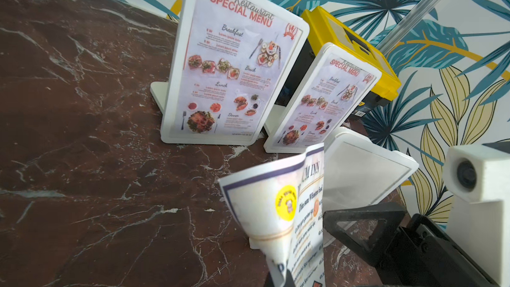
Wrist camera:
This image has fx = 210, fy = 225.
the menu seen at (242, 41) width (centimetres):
14.0
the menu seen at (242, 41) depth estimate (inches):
10.7
